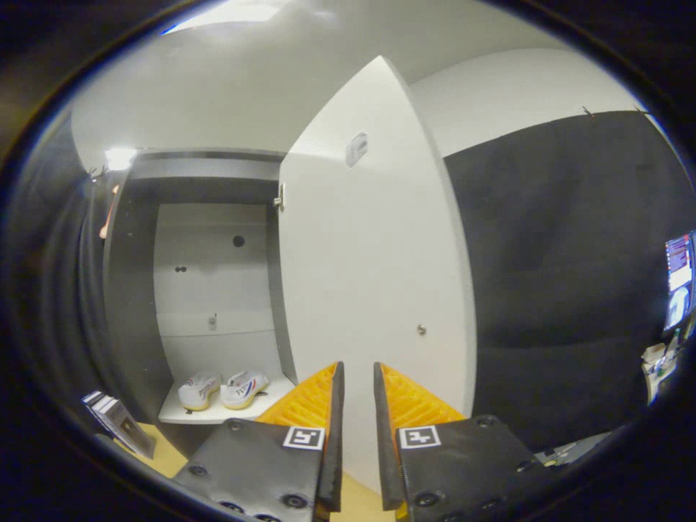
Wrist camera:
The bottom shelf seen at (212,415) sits 0.30 metres from the camera.
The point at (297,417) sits 0.08 metres from the camera.
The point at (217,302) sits 0.60 metres from the camera.
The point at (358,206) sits 0.23 metres from the camera.
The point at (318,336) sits 0.31 metres from the camera.
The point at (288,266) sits 0.40 metres from the camera.
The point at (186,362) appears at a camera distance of 0.50 metres.
